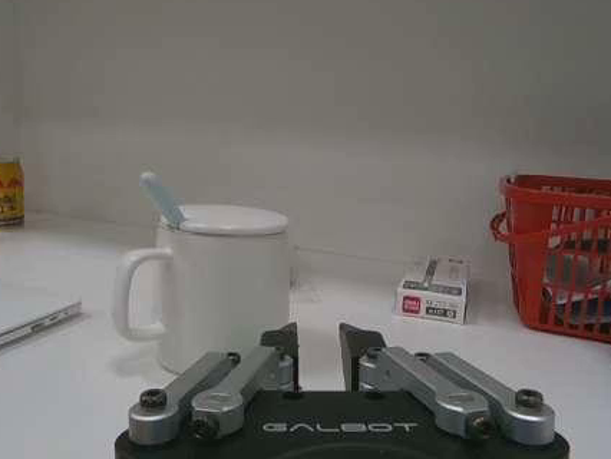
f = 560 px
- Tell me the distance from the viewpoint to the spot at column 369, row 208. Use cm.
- 66.5 centimetres
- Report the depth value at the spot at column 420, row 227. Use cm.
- 64.7 centimetres
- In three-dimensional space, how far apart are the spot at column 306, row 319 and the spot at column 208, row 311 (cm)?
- 14.1 centimetres
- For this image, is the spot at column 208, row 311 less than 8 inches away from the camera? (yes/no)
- no
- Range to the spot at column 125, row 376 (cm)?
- 34.0 centimetres
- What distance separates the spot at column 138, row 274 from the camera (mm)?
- 559 millimetres
